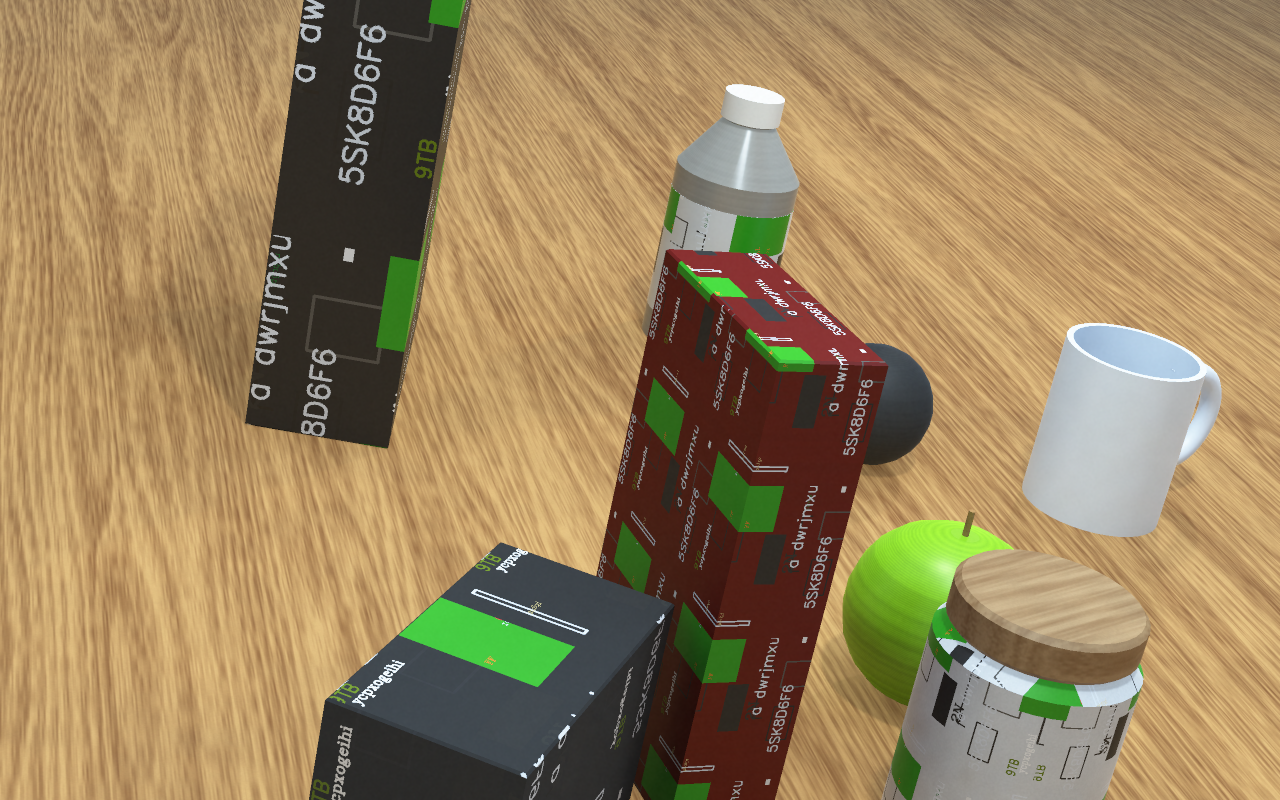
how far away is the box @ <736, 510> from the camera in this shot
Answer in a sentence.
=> The box @ <736, 510> appears at a camera distance of 669 mm.
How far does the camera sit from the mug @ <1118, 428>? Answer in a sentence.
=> The range from the camera to the mug @ <1118, 428> is 981 mm.
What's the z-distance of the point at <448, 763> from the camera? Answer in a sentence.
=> The photo places the point at <448, 763> at a depth of 598 mm.
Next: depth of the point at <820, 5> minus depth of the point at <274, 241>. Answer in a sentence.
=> The additional distance from the camera to the point at <820, 5>, beyond the point at <274, 241>, is 1044 mm.
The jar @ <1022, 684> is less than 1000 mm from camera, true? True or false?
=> True
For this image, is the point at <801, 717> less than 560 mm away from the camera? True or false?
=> False
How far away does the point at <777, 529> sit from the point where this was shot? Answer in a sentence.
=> The camera sees the point at <777, 529> at a depth of 672 mm.
